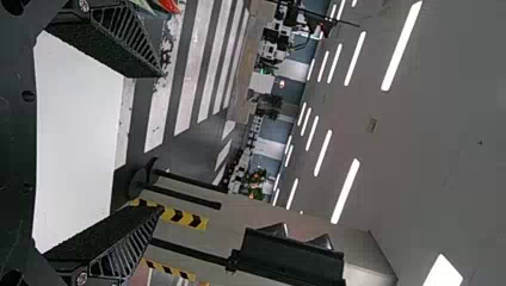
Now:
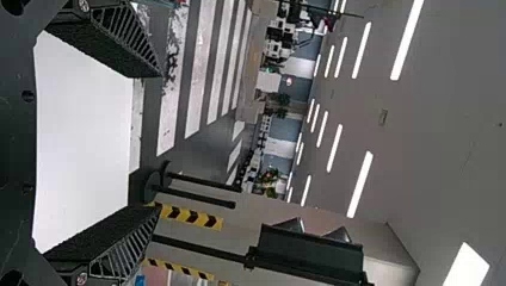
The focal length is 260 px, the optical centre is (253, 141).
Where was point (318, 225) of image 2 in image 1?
[301, 230]
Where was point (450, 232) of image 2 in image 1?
[428, 244]
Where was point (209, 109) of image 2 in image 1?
[200, 107]
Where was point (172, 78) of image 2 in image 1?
[164, 74]
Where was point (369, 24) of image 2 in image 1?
[364, 33]
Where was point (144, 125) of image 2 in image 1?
[133, 121]
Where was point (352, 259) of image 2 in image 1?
[333, 266]
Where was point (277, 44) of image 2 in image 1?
[272, 46]
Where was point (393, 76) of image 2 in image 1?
[383, 87]
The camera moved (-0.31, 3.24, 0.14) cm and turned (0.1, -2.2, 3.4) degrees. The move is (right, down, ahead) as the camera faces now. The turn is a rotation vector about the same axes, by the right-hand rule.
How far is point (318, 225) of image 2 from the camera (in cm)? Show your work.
Match in image 1: (301, 230)
Lens distortion: small
Corrected for the turn = (301, 230) rotated by (-0.1, 2.2, -3.4) degrees = (317, 228)
Shift in y = 228 - 225 = 3 px, too small to triangulate
Depth by eye: about 285.2 cm
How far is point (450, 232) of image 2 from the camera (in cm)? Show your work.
Match in image 1: (428, 244)
Lens distortion: small
Corrected for the turn = (428, 244) rotated by (-0.1, 2.2, -3.4) degrees = (449, 236)
Shift in y = 236 - 232 = 4 px, too small to triangulate
Depth by eye: about 210.6 cm
